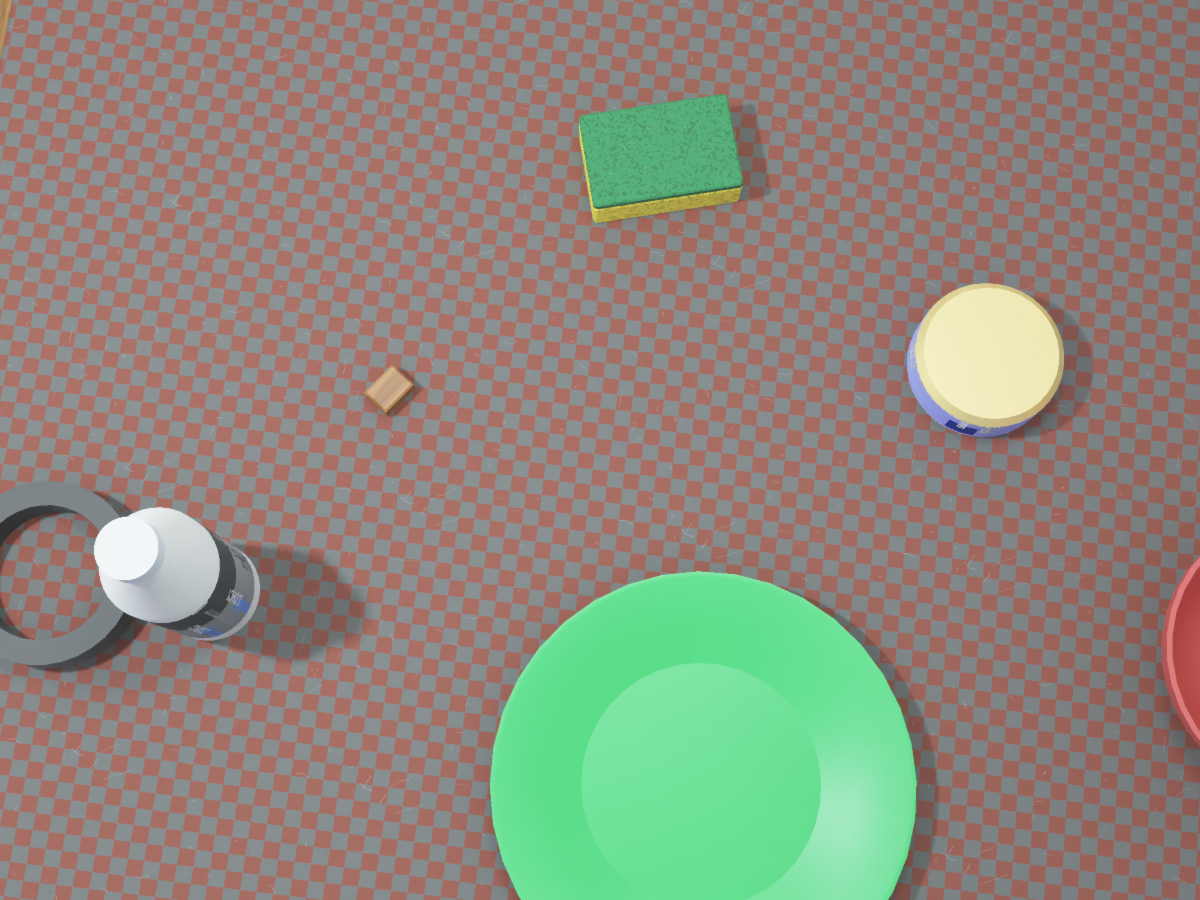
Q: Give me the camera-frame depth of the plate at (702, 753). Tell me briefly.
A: Around 915 millimeters.
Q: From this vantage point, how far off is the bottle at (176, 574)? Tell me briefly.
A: That's 796 millimeters.
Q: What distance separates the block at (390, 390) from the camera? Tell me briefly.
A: Estimated at 949 millimeters.
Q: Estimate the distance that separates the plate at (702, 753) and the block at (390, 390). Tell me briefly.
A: Just about 274 millimeters.
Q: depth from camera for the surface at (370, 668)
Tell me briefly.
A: Its depth is about 928 millimeters.
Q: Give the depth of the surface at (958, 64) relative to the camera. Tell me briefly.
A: Maybe 1003 millimeters.
